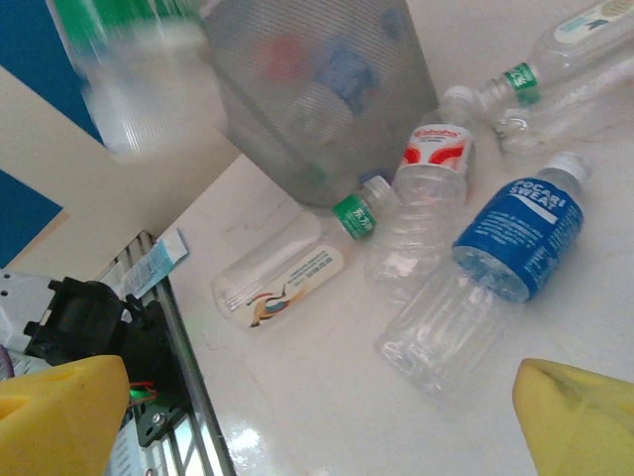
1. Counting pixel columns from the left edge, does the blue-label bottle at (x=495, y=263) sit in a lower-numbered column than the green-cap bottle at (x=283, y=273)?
No.
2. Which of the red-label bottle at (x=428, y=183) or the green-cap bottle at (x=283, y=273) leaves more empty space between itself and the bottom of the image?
The red-label bottle.
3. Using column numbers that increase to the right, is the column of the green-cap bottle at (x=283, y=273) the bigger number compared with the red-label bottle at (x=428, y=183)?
No.
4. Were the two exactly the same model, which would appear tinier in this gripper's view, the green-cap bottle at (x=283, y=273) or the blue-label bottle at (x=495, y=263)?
The green-cap bottle.
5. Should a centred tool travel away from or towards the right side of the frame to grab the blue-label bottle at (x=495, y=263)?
Towards.
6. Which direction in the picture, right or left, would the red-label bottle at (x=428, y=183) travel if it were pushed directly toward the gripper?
Left.
